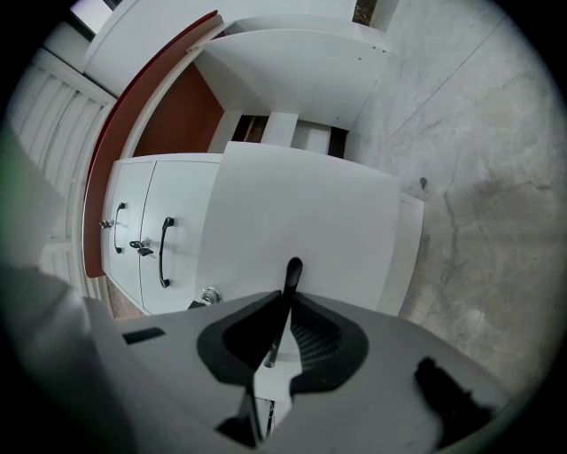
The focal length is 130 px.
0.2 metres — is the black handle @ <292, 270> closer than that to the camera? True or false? true
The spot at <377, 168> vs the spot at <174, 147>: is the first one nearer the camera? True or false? true
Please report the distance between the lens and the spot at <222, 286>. 0.116 metres
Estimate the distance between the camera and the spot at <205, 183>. 0.165 metres
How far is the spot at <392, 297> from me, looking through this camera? 0.146 metres
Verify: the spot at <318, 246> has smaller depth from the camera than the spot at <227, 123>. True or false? true
